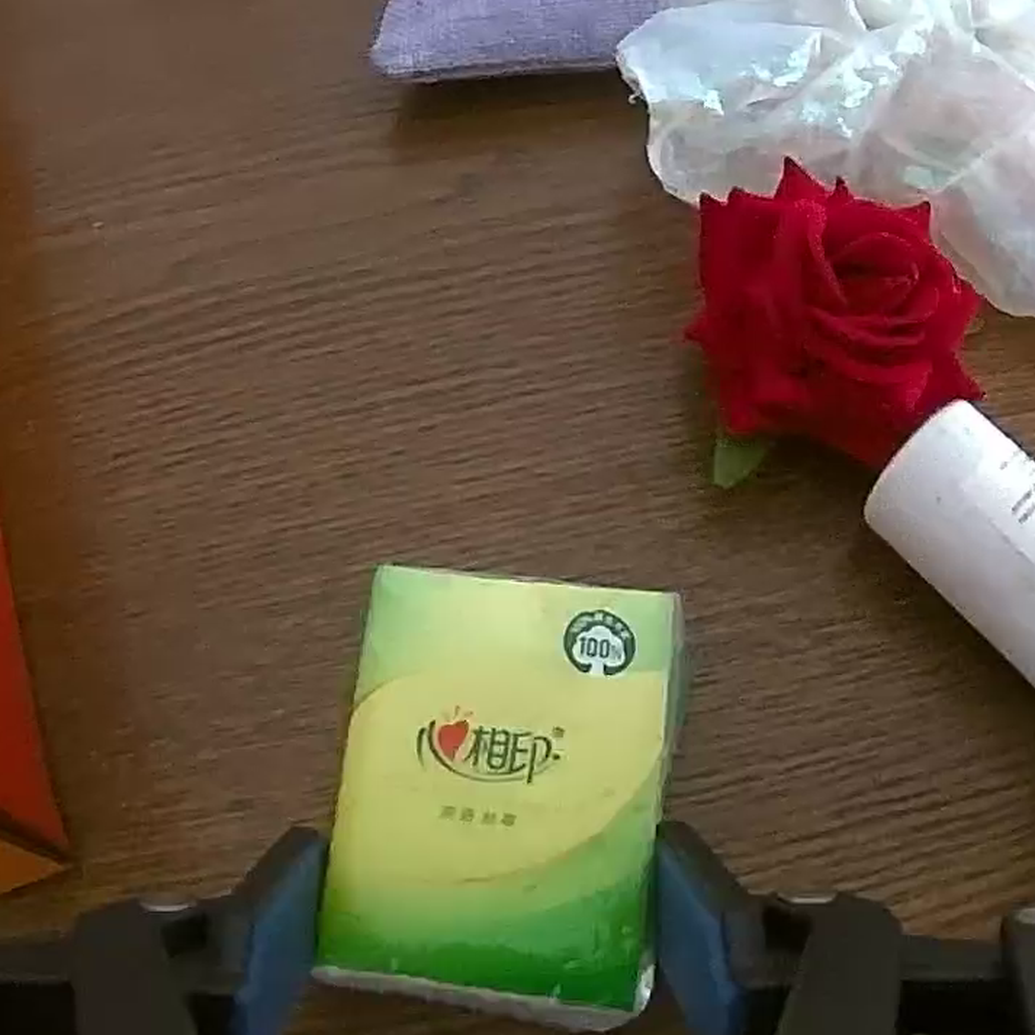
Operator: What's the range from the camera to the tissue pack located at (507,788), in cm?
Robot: ~14.8cm.
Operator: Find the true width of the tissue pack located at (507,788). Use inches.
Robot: ~1.8in.
